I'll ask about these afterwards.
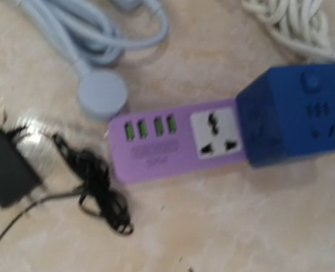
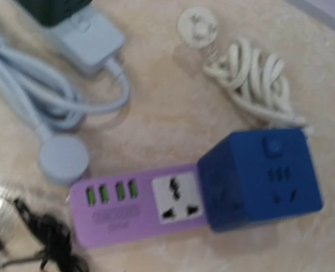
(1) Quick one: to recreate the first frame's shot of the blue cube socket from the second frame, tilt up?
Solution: No
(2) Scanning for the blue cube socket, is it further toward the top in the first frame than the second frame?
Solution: Yes
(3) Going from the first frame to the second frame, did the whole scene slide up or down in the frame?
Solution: Down
